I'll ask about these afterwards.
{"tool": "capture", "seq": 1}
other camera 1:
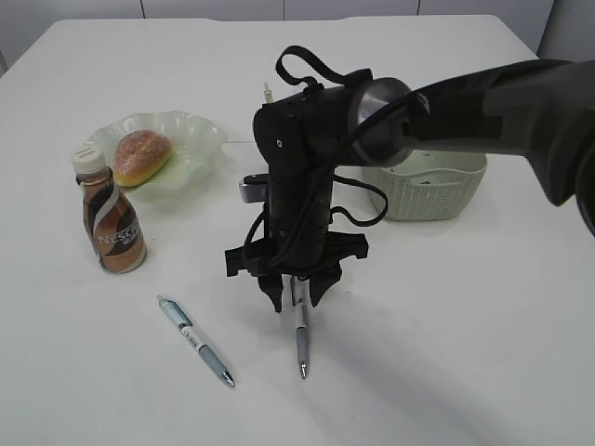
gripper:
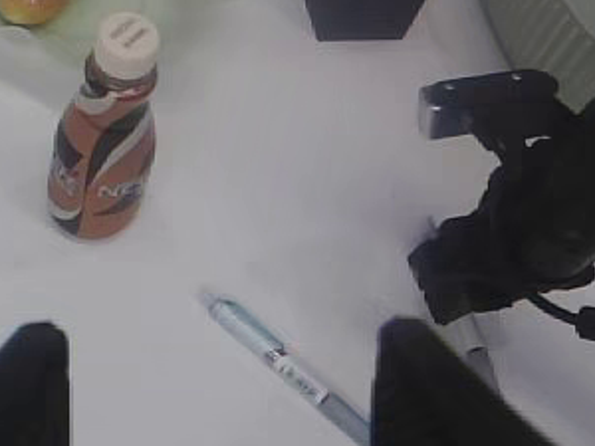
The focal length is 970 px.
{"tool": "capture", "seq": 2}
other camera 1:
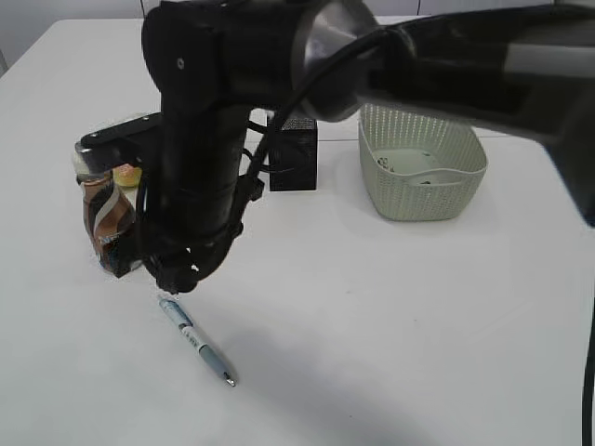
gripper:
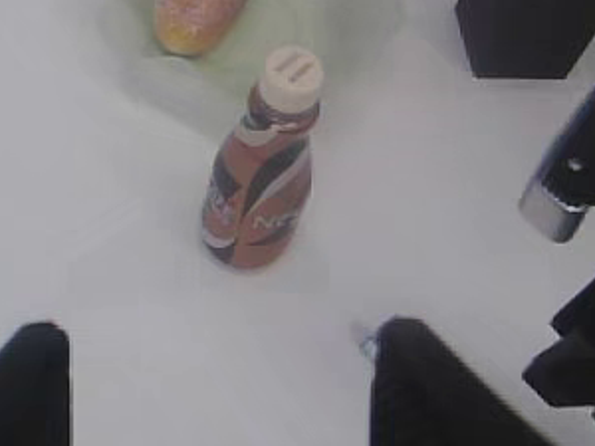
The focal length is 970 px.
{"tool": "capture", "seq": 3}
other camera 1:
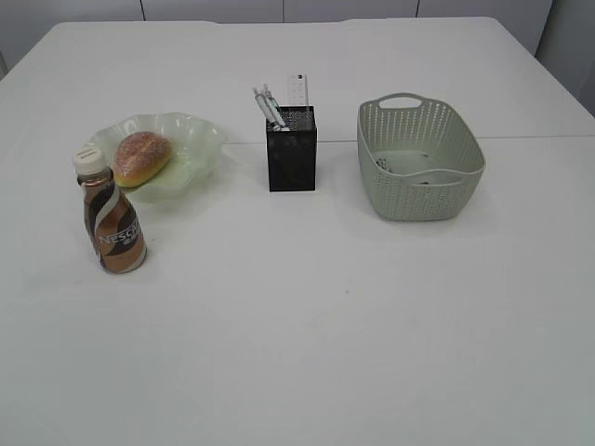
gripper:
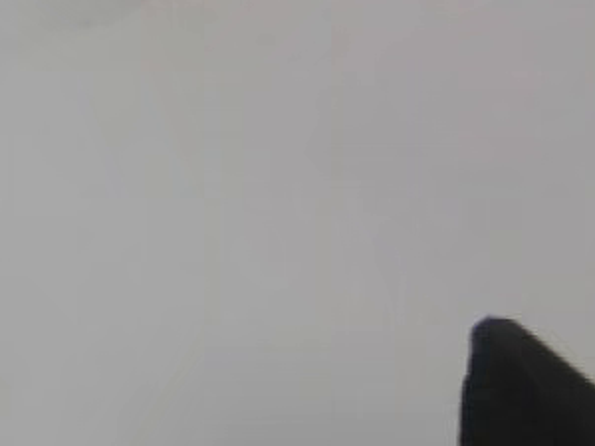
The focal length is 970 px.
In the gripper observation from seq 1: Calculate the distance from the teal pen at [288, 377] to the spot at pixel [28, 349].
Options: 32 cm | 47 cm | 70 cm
47 cm
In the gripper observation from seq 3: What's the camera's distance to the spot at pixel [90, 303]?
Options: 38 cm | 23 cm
38 cm
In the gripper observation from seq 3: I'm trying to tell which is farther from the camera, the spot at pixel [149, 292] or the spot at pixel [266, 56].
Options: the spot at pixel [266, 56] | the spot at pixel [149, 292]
the spot at pixel [266, 56]
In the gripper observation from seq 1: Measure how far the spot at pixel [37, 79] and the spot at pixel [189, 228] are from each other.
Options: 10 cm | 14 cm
14 cm
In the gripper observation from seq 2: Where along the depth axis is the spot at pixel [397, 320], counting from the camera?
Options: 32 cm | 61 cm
61 cm
